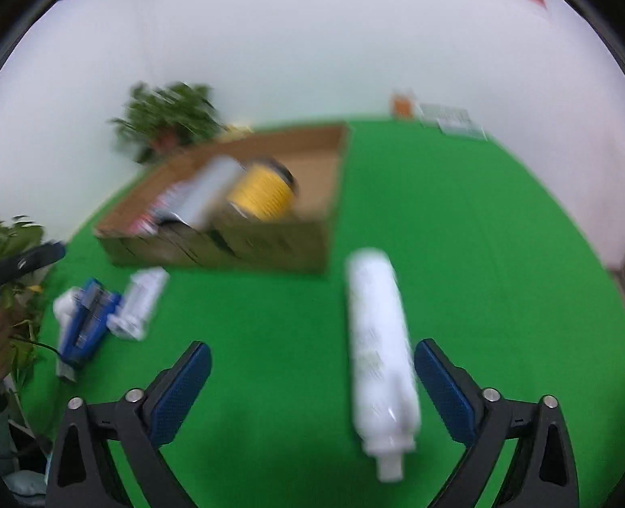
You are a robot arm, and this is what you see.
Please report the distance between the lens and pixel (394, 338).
From the lens, pixel (394, 338) is about 158 mm away.
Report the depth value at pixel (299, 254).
In this image, the depth of pixel (299, 254) is roughly 240 mm.
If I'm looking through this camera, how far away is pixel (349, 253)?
As far as I can tell, pixel (349, 253) is 284 mm from the camera.
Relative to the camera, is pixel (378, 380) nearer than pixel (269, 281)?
Yes
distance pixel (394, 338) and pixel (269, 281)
The real-world distance between pixel (394, 338) and pixel (269, 281) is approximately 155 mm.
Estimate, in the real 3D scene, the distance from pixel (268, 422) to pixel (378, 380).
The distance from pixel (268, 422) to pixel (378, 380) is 95 mm.
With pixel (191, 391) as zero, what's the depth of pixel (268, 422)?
The depth gap between pixel (191, 391) and the farther pixel (268, 422) is 82 mm.
